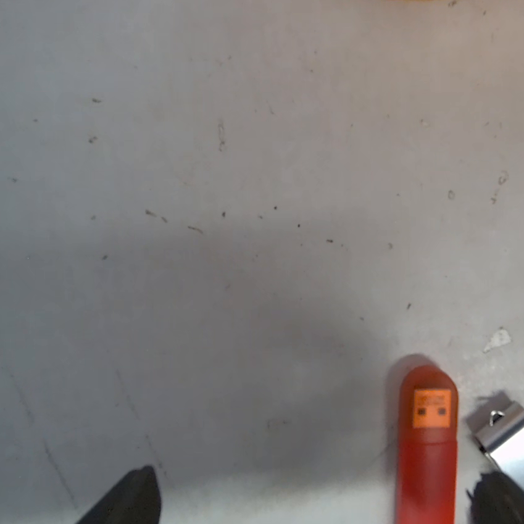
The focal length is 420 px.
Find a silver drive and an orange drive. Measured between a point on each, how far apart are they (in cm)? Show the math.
Silver drive: at (521, 453), depth ≈ 12.9 cm
Orange drive: at (424, 473), depth ≈ 12.2 cm
Difference in the image plane ≈ 3.2 cm
Depth difference = 12.9 − 12.2 = 0.7 cm
Straight-line distance = √(difference in the image plane² + depth difference²) = √(3.2² + 0.7²) = 3.3 cm
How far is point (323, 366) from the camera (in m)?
0.13
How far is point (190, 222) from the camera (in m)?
0.12
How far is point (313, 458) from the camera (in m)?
0.13
